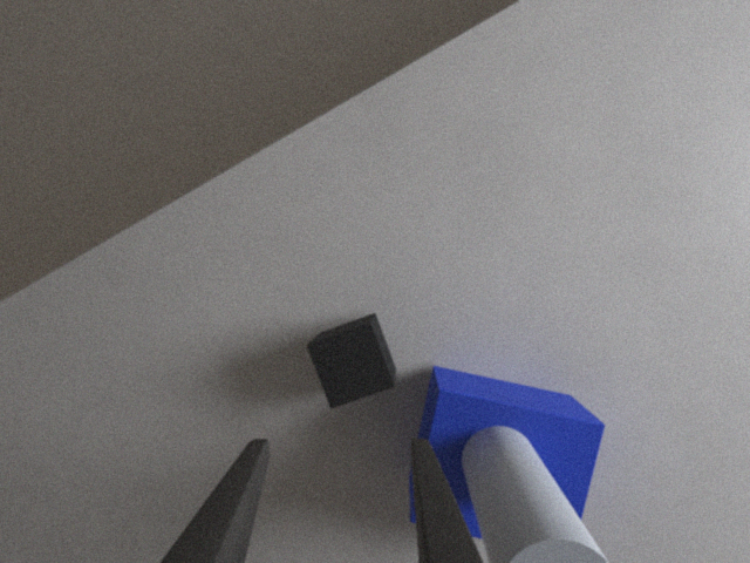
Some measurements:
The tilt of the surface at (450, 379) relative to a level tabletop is 90°.
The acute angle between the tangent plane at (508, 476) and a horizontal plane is 90°.
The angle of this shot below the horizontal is 84°.
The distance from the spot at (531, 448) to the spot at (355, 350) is 8 centimeters.
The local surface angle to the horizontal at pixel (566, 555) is 0°.
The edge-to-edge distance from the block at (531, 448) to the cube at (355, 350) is 2 centimeters.
